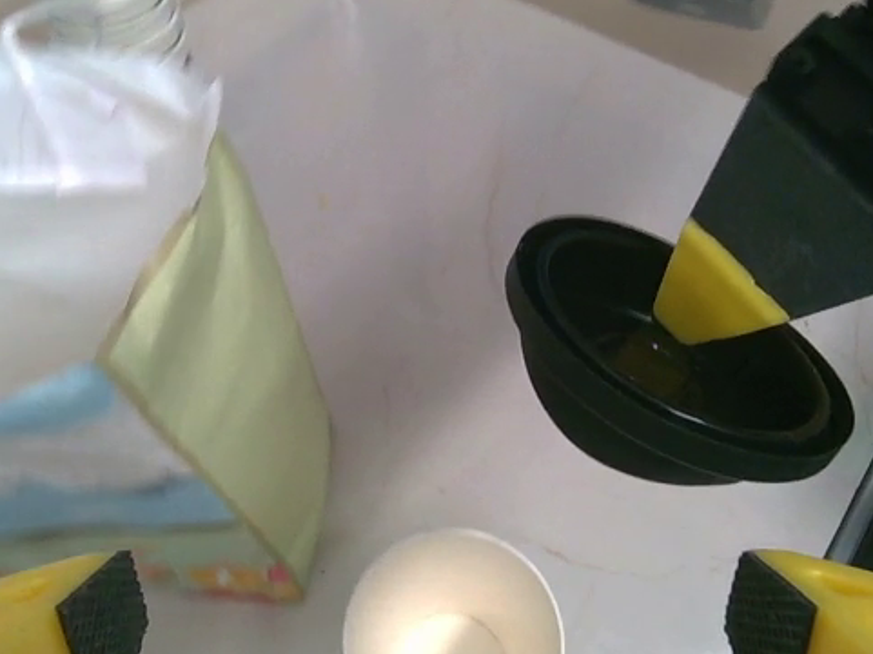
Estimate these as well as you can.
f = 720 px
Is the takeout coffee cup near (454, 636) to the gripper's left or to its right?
Right
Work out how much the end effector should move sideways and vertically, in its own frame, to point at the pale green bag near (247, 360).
Left: 6.6 centimetres / down: 5.4 centimetres
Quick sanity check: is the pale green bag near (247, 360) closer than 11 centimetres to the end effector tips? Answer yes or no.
No
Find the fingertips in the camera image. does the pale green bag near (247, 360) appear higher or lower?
Higher
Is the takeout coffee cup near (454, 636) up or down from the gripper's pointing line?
Down
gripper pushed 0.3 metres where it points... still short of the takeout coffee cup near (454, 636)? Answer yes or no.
No
